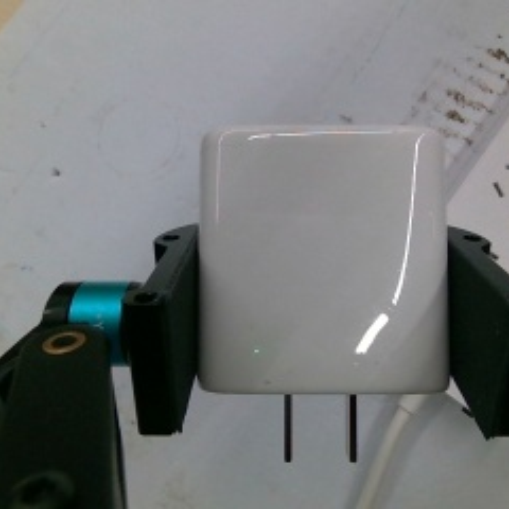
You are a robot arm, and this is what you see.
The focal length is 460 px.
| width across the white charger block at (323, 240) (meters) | 0.048 |
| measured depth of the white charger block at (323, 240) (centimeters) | 8.7 |
